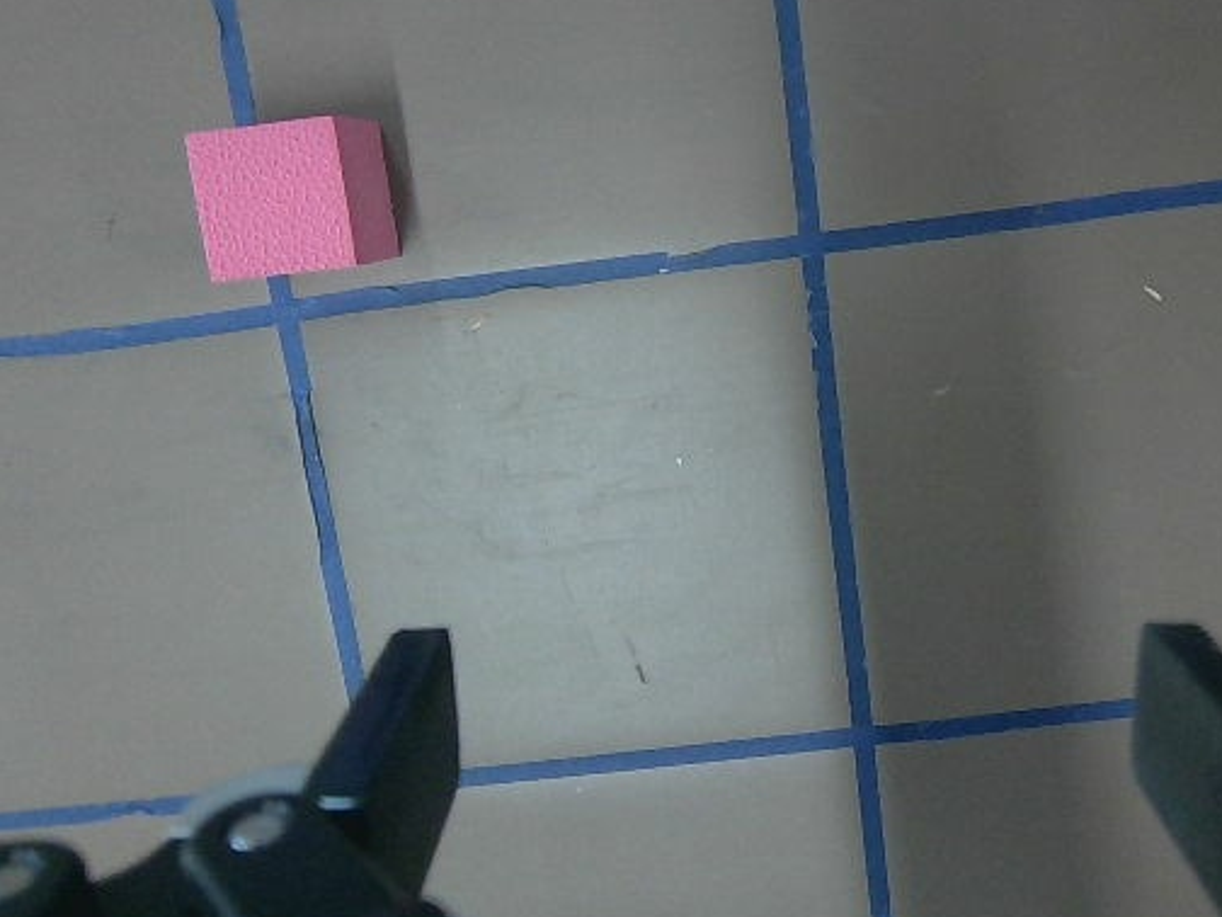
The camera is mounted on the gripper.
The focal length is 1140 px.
Query: Bucketing x into two bins where bin 0 is the right half, which does the pinkish-red block at (x=292, y=195) fall in, column 0 or column 1?
A: column 0 B: column 1
Result: B
Query: Does the pinkish-red block at (x=292, y=195) come before or after the image centre in a right-to-left scan?
A: before B: after
Result: B
